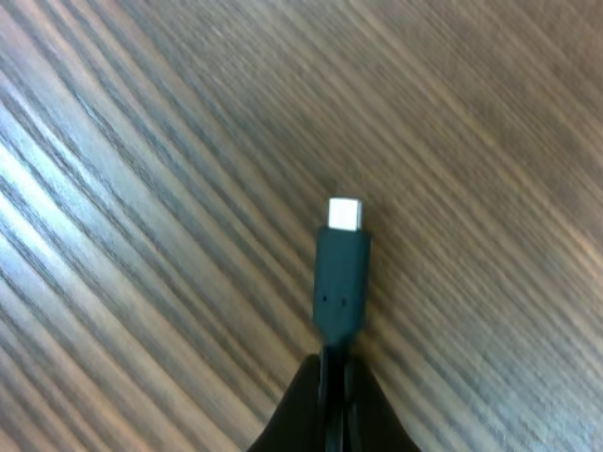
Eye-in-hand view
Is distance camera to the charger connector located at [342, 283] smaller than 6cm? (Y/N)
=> N
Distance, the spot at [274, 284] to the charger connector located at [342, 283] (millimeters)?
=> 18
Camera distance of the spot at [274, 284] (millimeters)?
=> 99
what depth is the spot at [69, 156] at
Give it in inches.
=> 4.1
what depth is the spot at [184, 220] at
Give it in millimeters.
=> 101
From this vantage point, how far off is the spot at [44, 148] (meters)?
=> 0.105
